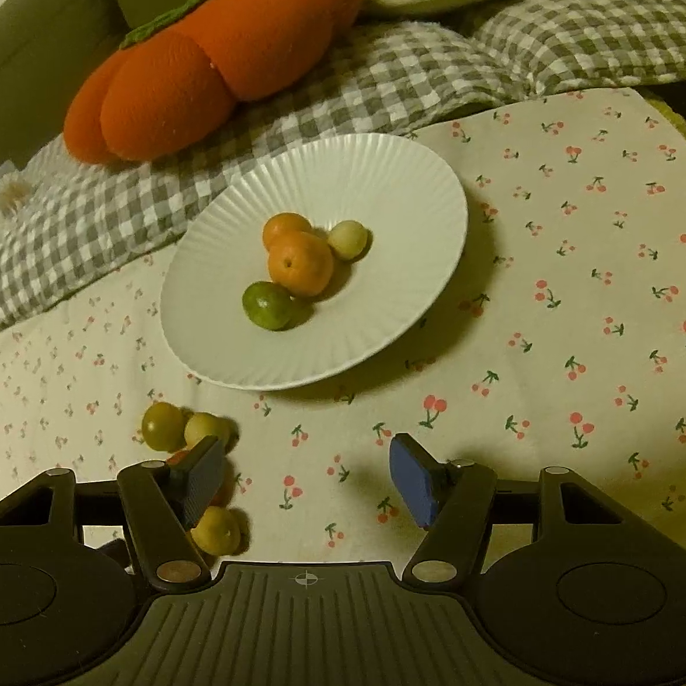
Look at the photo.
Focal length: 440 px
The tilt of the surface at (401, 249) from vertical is 63°.
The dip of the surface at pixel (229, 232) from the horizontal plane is 27°.
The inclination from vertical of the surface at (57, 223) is 70°.
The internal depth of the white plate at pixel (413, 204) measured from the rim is 0.03 metres.
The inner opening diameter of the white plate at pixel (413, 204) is 0.20 metres.
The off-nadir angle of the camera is 37°.
